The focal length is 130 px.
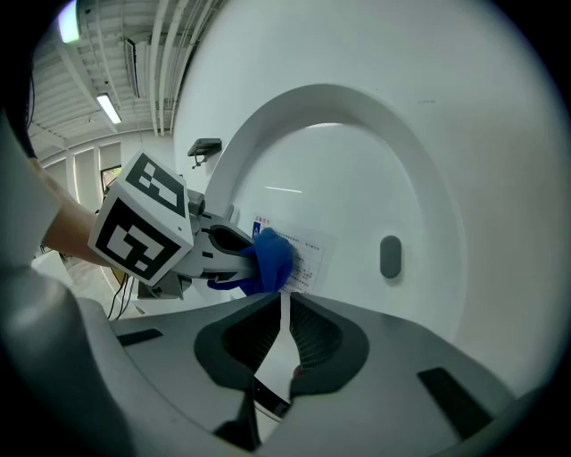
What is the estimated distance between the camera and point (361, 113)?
0.328 ft

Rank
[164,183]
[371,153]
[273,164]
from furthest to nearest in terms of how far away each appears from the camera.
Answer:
[273,164] → [371,153] → [164,183]

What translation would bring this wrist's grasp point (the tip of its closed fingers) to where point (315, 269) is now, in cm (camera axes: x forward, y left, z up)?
(5.7, -4.5, 0.0)

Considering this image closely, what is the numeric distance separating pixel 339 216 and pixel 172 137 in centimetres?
460.6

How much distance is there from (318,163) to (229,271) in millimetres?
163

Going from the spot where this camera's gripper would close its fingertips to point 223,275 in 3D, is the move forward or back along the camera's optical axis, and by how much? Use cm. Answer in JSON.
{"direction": "forward", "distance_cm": 3.7}

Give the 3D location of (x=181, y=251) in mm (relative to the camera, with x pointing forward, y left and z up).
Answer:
(77, 69, -17)

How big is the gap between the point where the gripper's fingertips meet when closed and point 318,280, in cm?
7.5

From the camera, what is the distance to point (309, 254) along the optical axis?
0.553ft

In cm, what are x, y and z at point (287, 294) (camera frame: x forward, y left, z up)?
(19.5, -0.5, -10.4)

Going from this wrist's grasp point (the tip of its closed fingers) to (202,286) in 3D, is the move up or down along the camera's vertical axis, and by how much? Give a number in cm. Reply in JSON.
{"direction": "down", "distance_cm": 10.5}

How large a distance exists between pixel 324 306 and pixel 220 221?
0.166 metres

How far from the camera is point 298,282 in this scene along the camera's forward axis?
18.2 centimetres

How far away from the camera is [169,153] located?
8.842 ft

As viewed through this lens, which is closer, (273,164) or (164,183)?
(164,183)

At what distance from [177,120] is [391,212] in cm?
307.3

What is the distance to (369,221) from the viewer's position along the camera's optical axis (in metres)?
0.120

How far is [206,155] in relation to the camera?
2.090ft

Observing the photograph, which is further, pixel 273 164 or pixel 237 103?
pixel 237 103

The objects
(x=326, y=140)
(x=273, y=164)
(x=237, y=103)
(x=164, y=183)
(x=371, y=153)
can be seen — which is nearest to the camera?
(x=164, y=183)

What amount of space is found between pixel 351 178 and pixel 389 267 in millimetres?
95

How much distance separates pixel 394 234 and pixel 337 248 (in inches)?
2.38

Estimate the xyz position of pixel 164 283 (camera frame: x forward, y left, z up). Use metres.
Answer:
(0.099, 0.116, -0.055)

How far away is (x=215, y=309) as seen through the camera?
67 mm

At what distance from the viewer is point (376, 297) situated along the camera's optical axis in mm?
113

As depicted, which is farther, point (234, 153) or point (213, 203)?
point (213, 203)

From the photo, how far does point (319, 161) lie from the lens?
15.3cm
